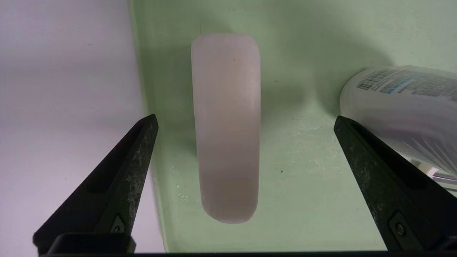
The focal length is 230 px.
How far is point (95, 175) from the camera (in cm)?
7.9
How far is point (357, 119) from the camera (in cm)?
13.1
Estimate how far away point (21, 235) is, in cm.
18.3
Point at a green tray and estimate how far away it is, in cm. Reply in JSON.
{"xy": [324, 38], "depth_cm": 14.2}
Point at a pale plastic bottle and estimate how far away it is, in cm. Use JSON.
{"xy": [226, 55], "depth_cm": 9.0}
